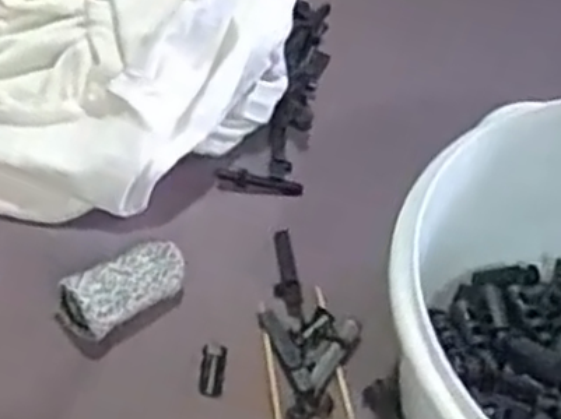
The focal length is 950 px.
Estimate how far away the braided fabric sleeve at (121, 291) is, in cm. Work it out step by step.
Edge pixels: (62, 316), (185, 261)
Real size: about 4.9 cm
Size in the image = sqrt((185 - 62)^2 + (316 - 261)^2) = 135 px
Depth = focal length * real size / size in the image = 950 * 4.9 / 135 = 34.5 cm
